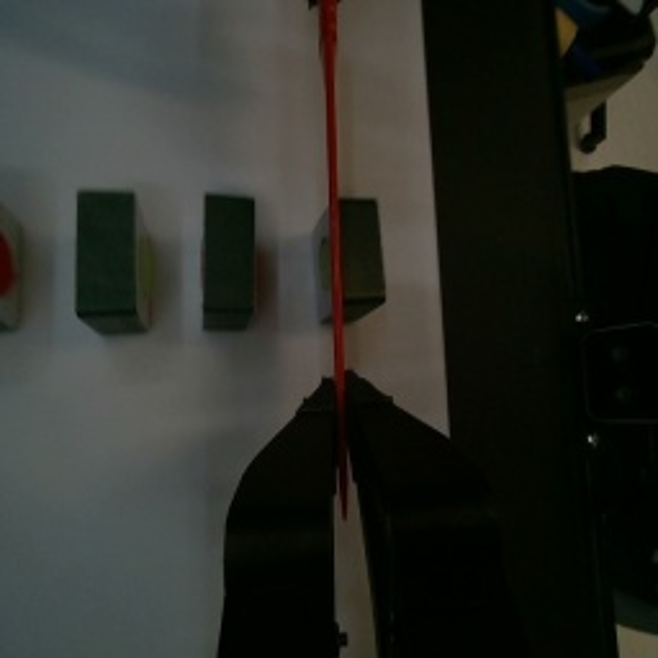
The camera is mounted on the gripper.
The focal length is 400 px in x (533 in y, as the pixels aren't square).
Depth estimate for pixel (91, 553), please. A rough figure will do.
13 cm
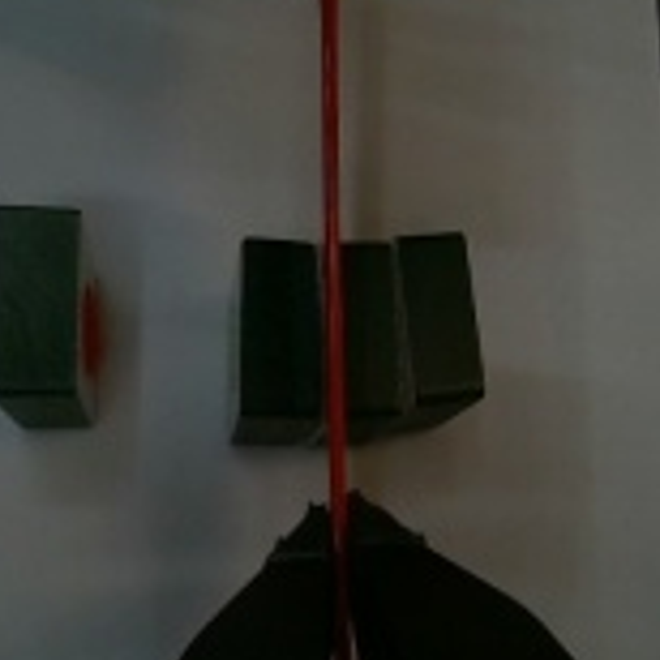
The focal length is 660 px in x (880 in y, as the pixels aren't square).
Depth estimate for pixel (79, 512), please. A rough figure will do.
17 cm
